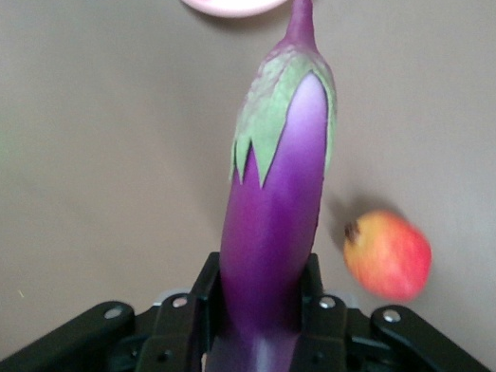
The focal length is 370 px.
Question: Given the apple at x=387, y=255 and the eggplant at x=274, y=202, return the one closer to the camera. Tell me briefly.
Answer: The eggplant.

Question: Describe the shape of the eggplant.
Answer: It is long and rounded, narrowing to a thin stem at the top.

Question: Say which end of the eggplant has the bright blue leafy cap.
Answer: The stem end, but the cap is green.

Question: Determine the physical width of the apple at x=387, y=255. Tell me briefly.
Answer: Probably around 3.1 inches.

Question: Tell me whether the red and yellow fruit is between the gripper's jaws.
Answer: No, it is off to the right, beyond the jaws.

